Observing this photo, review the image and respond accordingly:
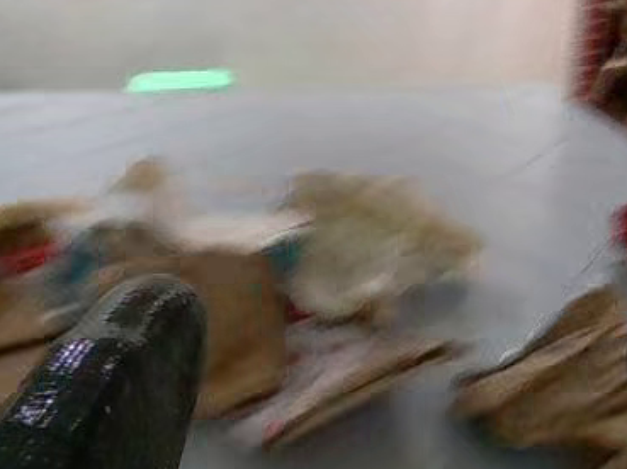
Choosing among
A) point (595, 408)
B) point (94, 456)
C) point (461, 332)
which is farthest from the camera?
point (461, 332)

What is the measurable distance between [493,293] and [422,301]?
0.04m

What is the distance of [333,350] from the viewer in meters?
0.28

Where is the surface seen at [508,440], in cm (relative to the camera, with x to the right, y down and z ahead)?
(7.0, 7.4, 23.8)

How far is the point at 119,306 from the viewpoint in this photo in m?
0.09

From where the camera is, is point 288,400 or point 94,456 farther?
point 288,400

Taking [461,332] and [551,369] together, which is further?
[461,332]

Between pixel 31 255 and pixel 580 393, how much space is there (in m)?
0.28

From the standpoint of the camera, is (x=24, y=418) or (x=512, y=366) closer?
(x=24, y=418)

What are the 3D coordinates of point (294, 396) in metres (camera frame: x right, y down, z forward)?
(-0.007, 0.060, 0.253)

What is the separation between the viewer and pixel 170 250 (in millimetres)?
313

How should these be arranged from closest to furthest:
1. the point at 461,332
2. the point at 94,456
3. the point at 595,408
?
the point at 94,456
the point at 595,408
the point at 461,332

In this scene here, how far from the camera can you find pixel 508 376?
261 mm

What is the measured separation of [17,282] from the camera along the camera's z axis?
348mm

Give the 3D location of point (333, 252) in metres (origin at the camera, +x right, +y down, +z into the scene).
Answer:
(0.010, 0.009, 0.336)

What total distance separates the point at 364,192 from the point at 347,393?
0.443ft

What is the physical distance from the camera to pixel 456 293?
35.6 cm

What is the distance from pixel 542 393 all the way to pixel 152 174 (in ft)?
0.77

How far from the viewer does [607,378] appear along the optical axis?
0.24 m

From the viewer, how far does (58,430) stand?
66 millimetres

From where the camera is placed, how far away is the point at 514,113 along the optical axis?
0.85 m

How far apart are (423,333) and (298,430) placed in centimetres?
9.8
